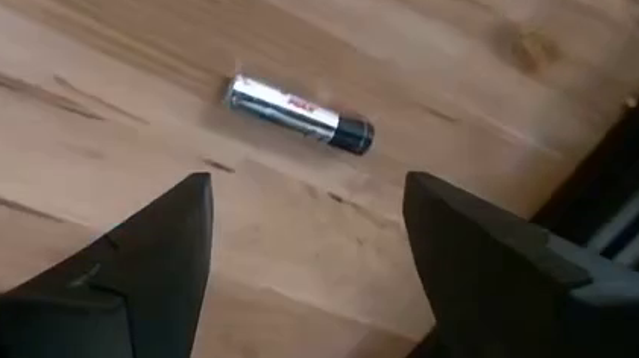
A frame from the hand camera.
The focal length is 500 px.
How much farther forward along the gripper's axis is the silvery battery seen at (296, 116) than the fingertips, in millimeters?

30 millimeters

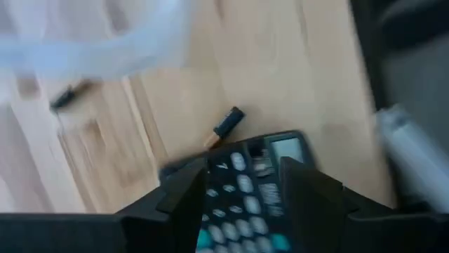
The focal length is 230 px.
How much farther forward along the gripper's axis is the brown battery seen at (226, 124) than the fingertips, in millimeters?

120 millimeters

